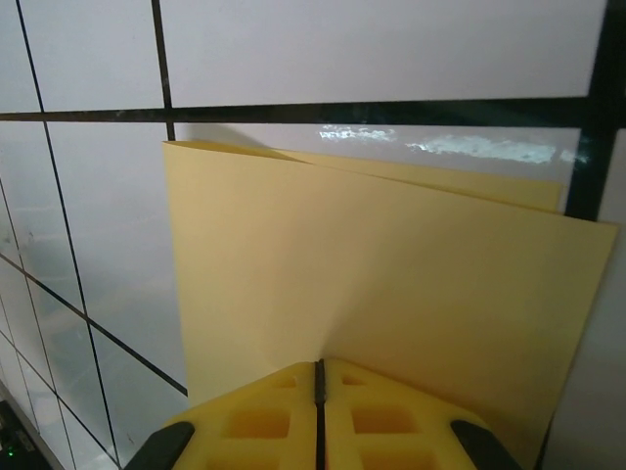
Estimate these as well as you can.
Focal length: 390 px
[request] Estimate how far the sheet at [372, 274] sits to the left or right of the gripper tips. [mm]
[reply] right by 10 millimetres
[request] Give the vertical distance between the gripper's pointing direction and the sheet at [372, 274] in the hand-mounted camera view. [mm]
[reply] up by 32 millimetres
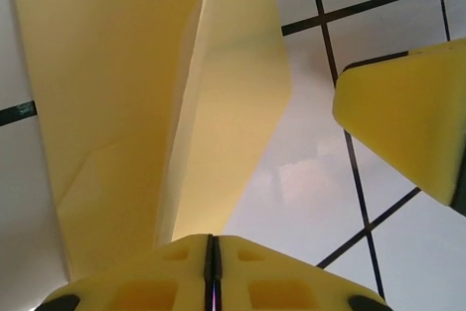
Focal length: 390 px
[request] Estimate how far the folded paper at [141, 48] sits to the left or right of the gripper tips. [mm]
[reply] left by 23 millimetres
[request] Give the vertical distance between the gripper's pointing direction and the folded paper at [141, 48] in the hand-mounted camera view. [mm]
[reply] up by 35 millimetres
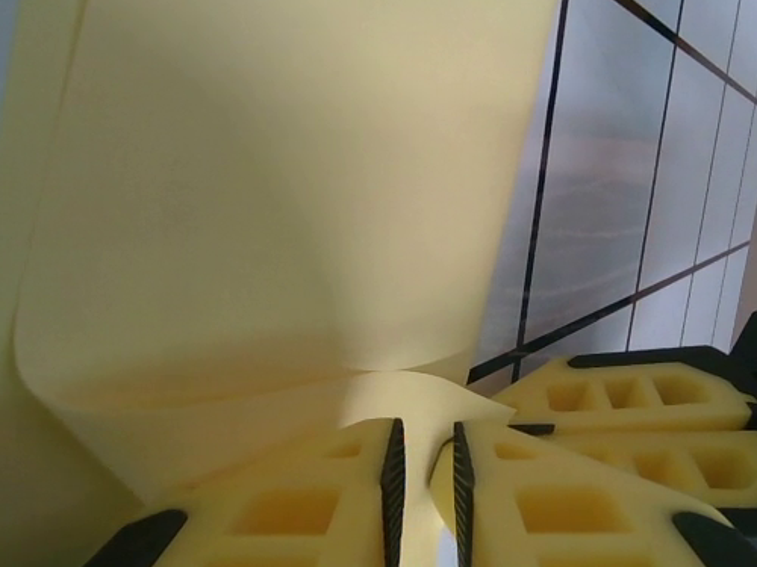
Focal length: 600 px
[request] Estimate how far the sheet at [289, 135] sits to the left or right of the gripper tips. [mm]
[reply] left by 20 millimetres
[request] Give the vertical distance between the gripper's pointing direction and the sheet at [289, 135] in the hand-mounted camera view. [mm]
[reply] up by 47 millimetres
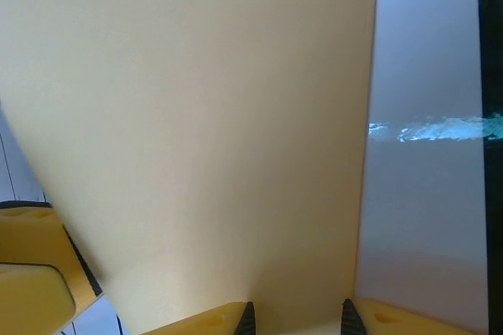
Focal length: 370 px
[request] Estimate how far the sheet at [201, 125] sits to the left or right of the gripper tips. [mm]
[reply] left by 33 millimetres
[request] Give the vertical distance between the gripper's pointing direction and the sheet at [201, 125] in the hand-mounted camera view. [mm]
[reply] up by 35 millimetres
